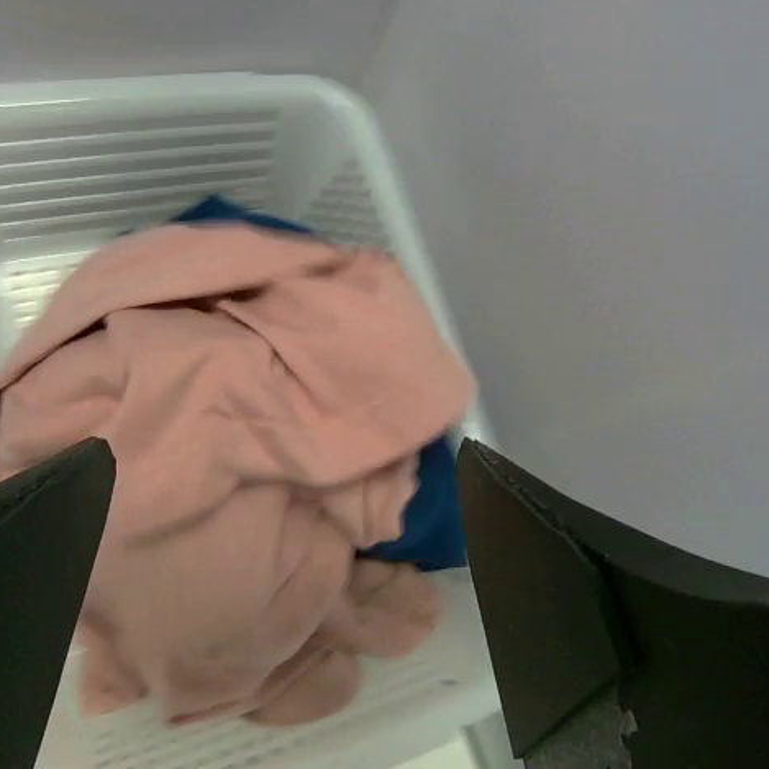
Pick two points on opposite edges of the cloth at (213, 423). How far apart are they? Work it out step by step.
Actual size: about 20.7 cm
Edge pixels: (168, 716), (245, 227)
Apparent size = sqrt((245 - 168)^2 + (716 - 227)^2) = 495 px
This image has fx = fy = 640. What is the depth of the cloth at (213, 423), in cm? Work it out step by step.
Depth = focal length * actual size / apparent size = 640 * 20.7 / 495 = 26.8 cm
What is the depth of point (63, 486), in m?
0.12
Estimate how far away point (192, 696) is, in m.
0.25
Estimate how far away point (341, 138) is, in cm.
37.1
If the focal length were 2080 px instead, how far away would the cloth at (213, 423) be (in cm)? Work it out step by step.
Depth = focal length * actual size / apparent size = 2080 * 20.7 / 495 = 87.0 cm
